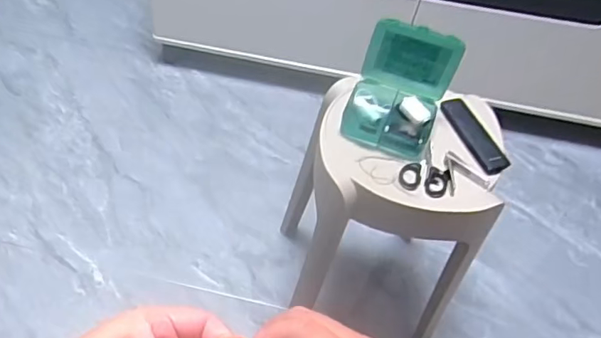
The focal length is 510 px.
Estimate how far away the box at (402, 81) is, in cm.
76.6
